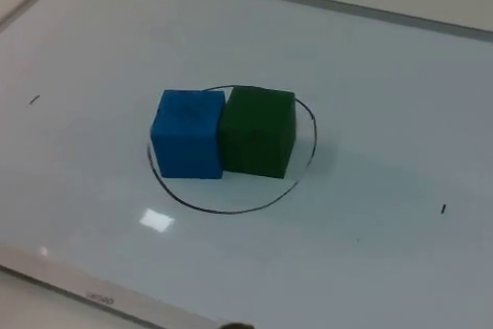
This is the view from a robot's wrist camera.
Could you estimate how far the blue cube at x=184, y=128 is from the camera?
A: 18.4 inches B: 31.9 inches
A: 18.4 inches
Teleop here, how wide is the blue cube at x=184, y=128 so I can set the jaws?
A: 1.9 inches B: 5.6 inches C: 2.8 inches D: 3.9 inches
A: 1.9 inches
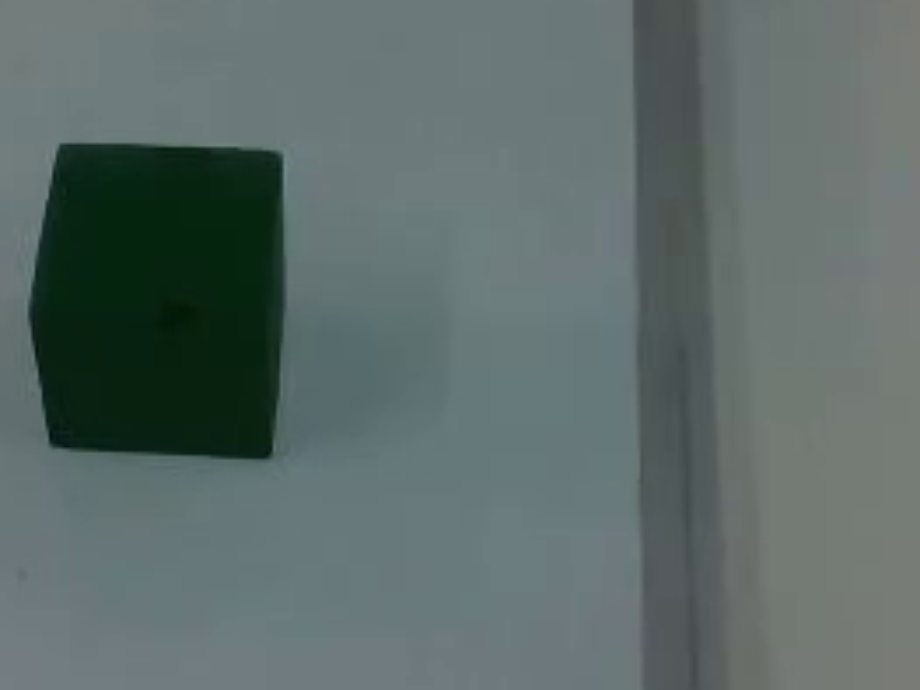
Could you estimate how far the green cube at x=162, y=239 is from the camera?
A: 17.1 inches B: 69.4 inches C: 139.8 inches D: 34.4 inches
A: 17.1 inches
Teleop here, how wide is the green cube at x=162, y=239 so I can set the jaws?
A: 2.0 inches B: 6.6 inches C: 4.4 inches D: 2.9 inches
A: 2.0 inches
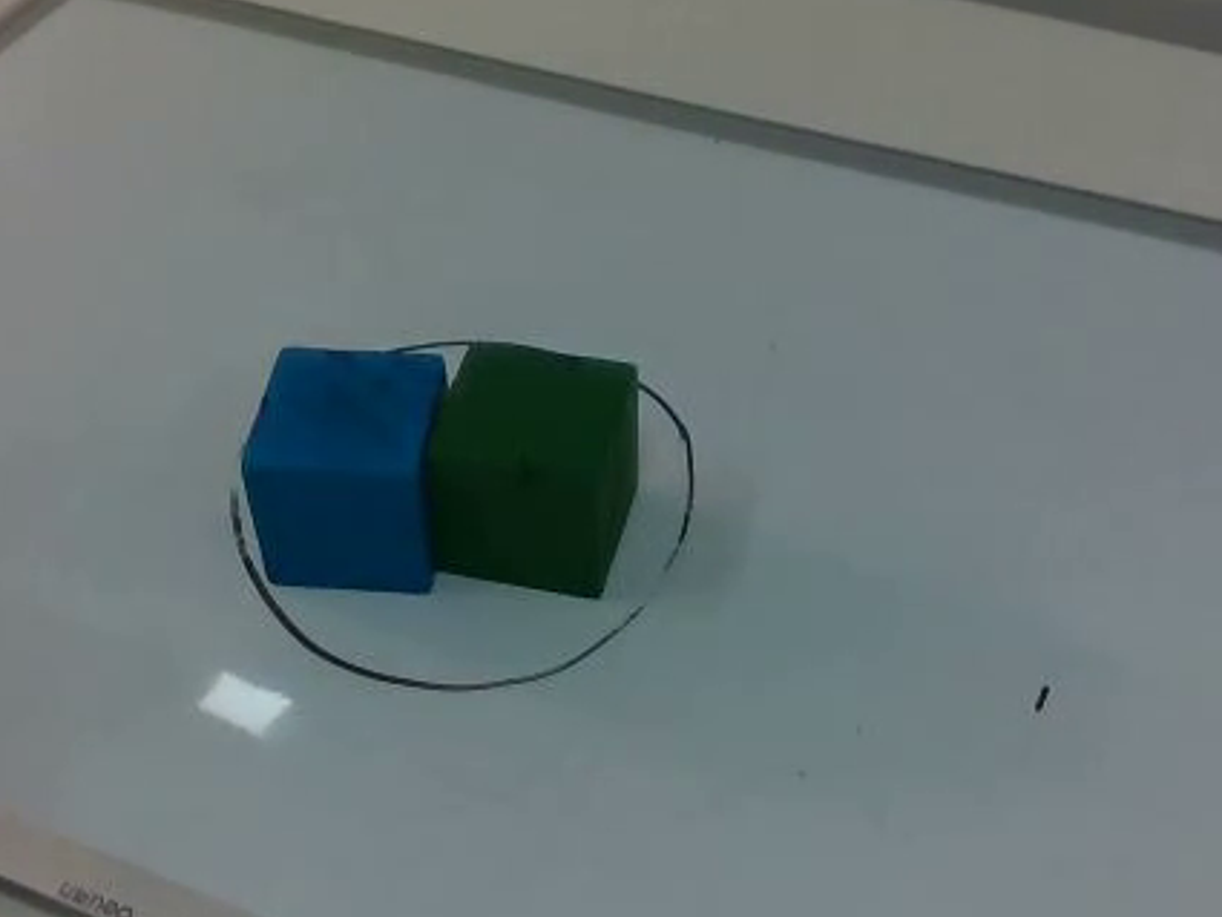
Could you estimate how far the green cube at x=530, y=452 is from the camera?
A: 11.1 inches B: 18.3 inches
B: 18.3 inches
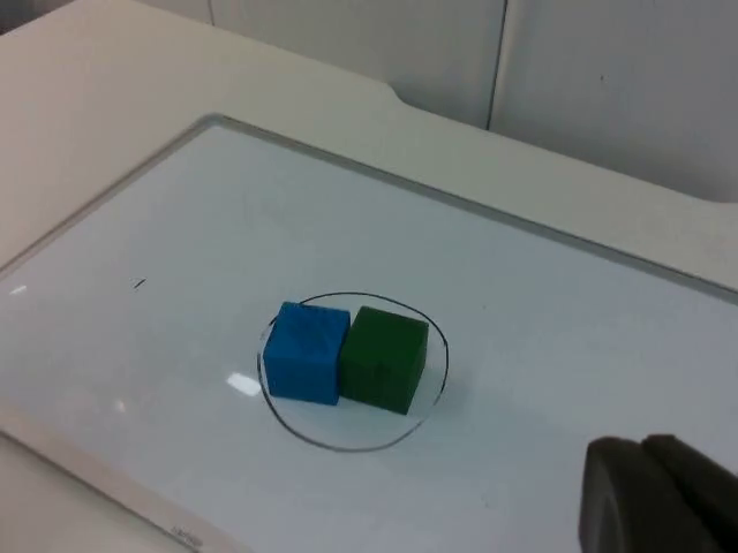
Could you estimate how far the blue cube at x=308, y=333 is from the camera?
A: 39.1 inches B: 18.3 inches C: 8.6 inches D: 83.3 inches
B: 18.3 inches
